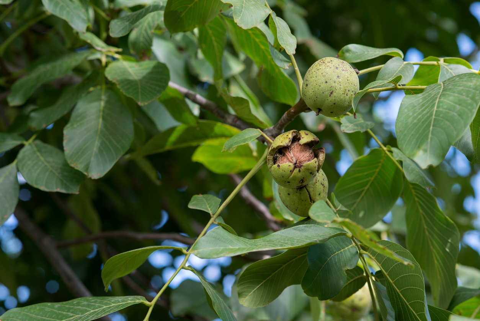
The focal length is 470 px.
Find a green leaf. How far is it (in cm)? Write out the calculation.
Position in the image: (269, 241)
Edges: (193, 247), (344, 231)
Apparent size = √((344 − 193)² + (247 − 231)²) = 152 px
True size ≈ 11.9 cm
Distance from the camera = focal length × true size ÷ apparent size = 470 × 11.9 ÷ 152 = 36.8 cm
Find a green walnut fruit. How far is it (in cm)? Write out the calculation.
Position in the image: (330, 86)
Edges: (322, 114), (338, 58)
Apparent size = √((338 − 322)² + (114 − 58)²) = 58 px
True size ≈ 4.8 cm
Distance from the camera = focal length × true size ÷ apparent size = 470 × 4.8 ÷ 58 = 38.9 cm
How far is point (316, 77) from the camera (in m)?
0.390
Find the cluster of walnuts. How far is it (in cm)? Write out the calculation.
Position in the image: (301, 145)
Edges: (287, 207), (337, 60)
Apparent size = √((337 − 287)² + (207 − 60)²) = 155 px
True size ≈ 13.0 cm
Distance from the camera = focal length × true size ÷ apparent size = 470 × 13.0 ÷ 155 = 39.4 cm
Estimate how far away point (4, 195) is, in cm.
49.4
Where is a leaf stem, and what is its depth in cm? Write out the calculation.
Position in the image: (297, 73)
Edges: (292, 54), (301, 96)
Apparent size = √((301 − 292)² + (96 − 54)²) = 43 px
True size ≈ 4.0 cm
Distance from the camera = focal length × true size ÷ apparent size = 470 × 4.0 ÷ 43 = 43.7 cm
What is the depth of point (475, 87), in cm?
33.9
